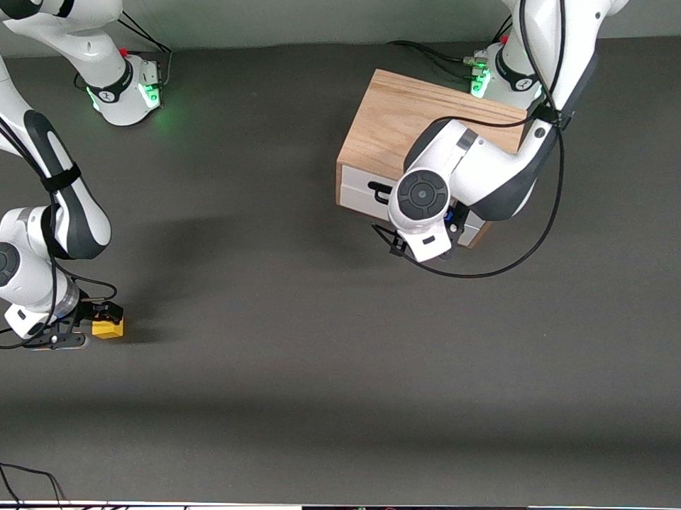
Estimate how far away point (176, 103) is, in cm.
128.8
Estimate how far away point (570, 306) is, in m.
1.04
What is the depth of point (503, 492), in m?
0.92
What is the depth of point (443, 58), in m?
1.28
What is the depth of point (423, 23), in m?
1.28
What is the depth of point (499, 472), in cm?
93.4
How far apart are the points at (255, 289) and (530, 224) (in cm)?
67.8
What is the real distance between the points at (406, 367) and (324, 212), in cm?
42.2
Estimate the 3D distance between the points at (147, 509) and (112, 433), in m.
0.17
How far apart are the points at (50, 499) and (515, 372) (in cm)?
100.7
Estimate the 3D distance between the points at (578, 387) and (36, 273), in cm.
106.9
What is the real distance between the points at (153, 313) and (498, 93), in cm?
101.5
